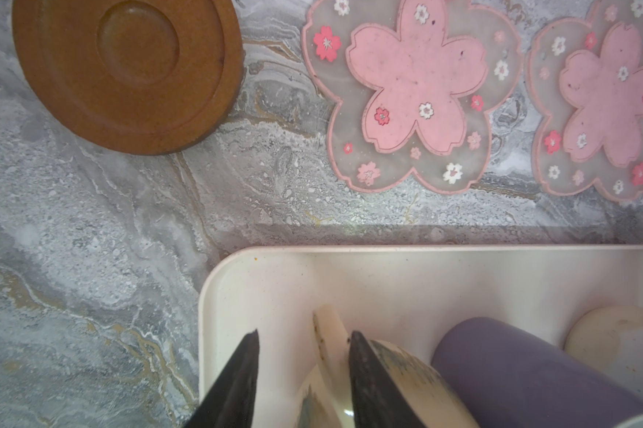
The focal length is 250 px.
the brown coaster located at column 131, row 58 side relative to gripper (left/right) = left
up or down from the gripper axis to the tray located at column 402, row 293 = down
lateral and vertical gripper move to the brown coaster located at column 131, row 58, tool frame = left 9 centimeters; up 9 centimeters
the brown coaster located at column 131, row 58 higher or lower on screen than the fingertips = higher
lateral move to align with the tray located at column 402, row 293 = right 7 centimeters
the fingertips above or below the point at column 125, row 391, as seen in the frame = above
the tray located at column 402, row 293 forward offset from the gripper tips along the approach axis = 7 centimeters
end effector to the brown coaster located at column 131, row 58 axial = 9 centimeters
